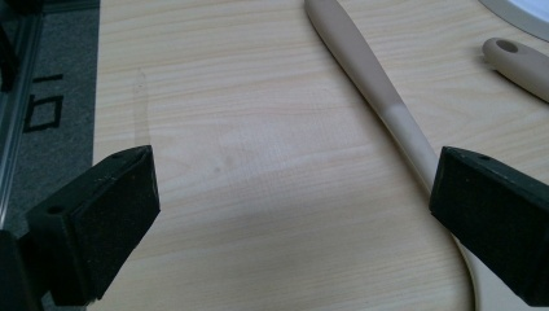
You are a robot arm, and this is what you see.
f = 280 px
Quick one: depth of pixel (291, 58)? (in inches)
8 in
For this image, determine the depth of the skimmer handle at (376, 83). (in inches)
7 in
closest to cam between pixel (121, 205) and pixel (242, 51)?
pixel (121, 205)
In terms of distance from the camera, does pixel (446, 103) exceed pixel (460, 230)?
yep
Determine whether pixel (446, 34) is positioned at a distance of less than 4.6 in from the camera.
nope
What is the Euclidean distance between pixel (446, 103) and the skimmer handle at (376, 83)? (in inches)
2 in
How far is it from pixel (324, 115) over to pixel (446, 34)? (in inches)
5 in
What is the distance between pixel (121, 205) and pixel (242, 51), measured point to point? (in inches)
6 in
